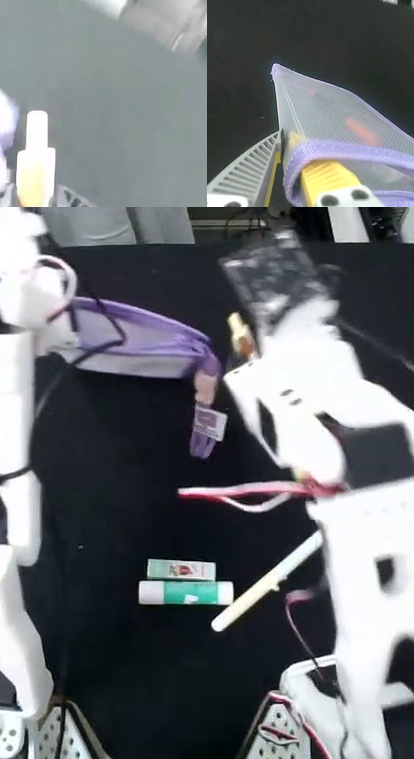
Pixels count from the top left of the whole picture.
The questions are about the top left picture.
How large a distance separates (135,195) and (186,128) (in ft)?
0.283

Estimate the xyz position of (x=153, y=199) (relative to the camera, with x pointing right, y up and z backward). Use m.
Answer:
(0.043, -0.083, -0.334)

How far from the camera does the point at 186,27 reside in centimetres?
124.7

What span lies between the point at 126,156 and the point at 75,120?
0.055m

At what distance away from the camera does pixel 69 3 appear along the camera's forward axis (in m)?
0.397

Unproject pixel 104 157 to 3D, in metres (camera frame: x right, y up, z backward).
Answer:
(0.001, -0.047, -0.337)

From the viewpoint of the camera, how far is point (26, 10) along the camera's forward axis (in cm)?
37.8

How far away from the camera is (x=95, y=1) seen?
40.9 cm

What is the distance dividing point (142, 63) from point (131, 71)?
1.6 centimetres

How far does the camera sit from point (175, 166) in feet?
1.163

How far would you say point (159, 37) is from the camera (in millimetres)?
411

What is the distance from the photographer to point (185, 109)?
38.3cm

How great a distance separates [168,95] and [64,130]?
0.366ft

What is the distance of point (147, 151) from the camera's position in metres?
0.352
